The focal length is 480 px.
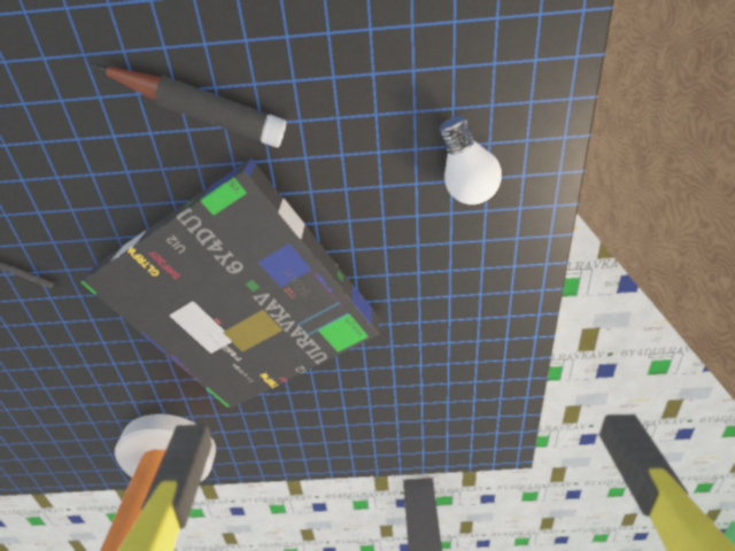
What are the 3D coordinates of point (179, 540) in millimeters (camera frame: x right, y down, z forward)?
(-779, 1098, 1995)

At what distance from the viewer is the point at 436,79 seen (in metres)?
0.29

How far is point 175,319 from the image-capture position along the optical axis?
0.36m

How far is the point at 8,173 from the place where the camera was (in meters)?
0.32

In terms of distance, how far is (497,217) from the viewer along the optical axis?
0.34 m

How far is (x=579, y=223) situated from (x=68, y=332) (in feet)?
3.71

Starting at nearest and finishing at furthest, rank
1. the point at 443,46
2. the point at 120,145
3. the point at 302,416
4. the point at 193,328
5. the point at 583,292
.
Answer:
the point at 443,46, the point at 120,145, the point at 193,328, the point at 302,416, the point at 583,292

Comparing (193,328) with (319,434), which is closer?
(193,328)

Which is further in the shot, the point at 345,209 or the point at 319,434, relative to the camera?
the point at 319,434

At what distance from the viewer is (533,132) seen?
0.31 m

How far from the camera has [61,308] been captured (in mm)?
385

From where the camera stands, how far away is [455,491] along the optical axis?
1818 millimetres

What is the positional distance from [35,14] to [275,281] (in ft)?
0.68

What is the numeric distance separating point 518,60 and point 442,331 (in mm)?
210

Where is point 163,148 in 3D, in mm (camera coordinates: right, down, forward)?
(-133, -83, 314)

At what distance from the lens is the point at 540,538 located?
2002mm

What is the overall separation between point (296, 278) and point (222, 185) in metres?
0.08
